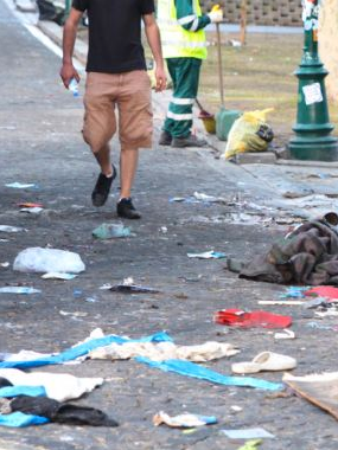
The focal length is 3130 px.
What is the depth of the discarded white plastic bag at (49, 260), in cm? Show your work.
Edges: (13, 261), (85, 266)
Actual span ≈ 40.1 cm
Span in the image = √((85 − 13)² + (266 − 261)²) = 72 px
Distance = focal length × actual span / span in the image = 3130 × 40.1 / 72 = 1743.2 cm
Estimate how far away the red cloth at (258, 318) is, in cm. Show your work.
Edges: (214, 316), (292, 322)
Actual span ≈ 36.9 cm
Span in the image = √((292 − 214)² + (322 − 316)²) = 78 px
Distance = focal length × actual span / span in the image = 3130 × 36.9 / 78 = 1480.7 cm
